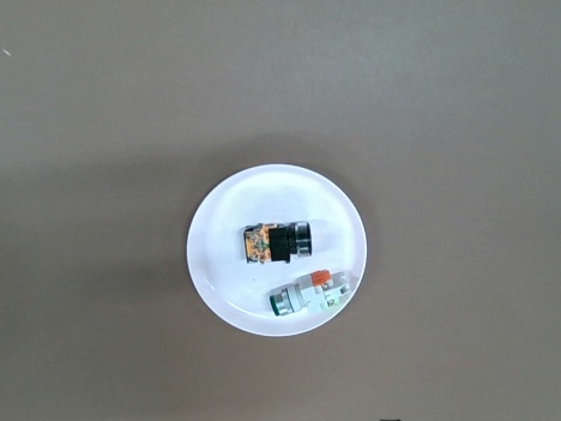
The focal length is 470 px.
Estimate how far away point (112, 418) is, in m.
0.554
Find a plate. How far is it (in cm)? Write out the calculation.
Position in the image: (265, 193)
Edge pixels: (187, 250), (366, 250)
Apparent span = 366 - 187 = 179 px
True span ≈ 18.6 cm
Depth = focal length * true span / apparent span = 470 * 18.6 / 179 = 48.8 cm
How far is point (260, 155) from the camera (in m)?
0.464
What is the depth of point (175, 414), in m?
0.553
